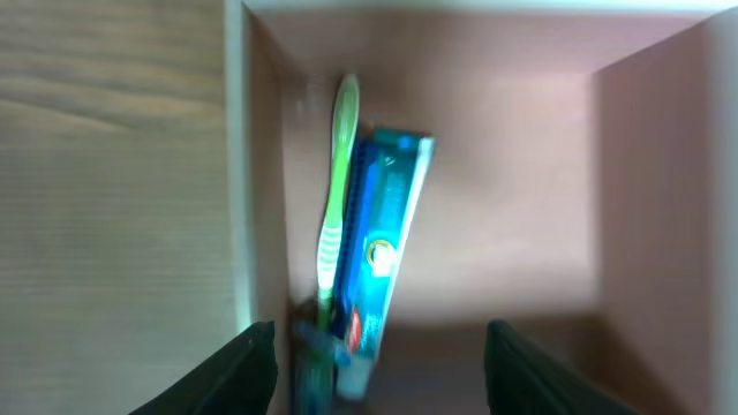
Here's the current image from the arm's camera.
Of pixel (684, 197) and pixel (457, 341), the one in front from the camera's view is pixel (684, 197).
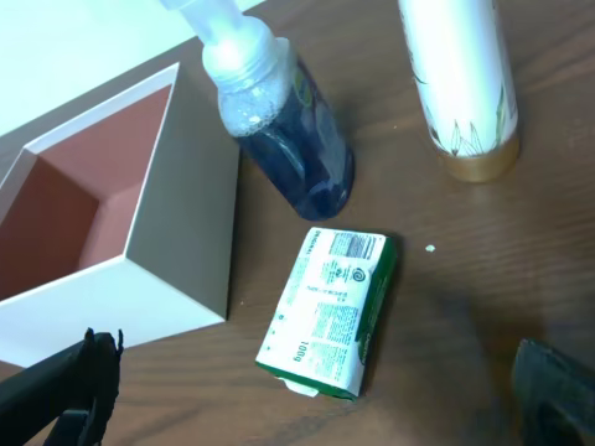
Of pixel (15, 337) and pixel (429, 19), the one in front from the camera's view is pixel (429, 19).
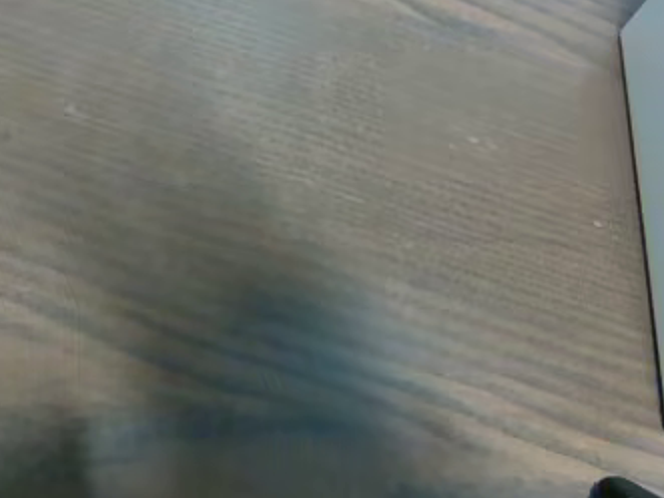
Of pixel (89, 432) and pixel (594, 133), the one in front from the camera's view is pixel (89, 432).
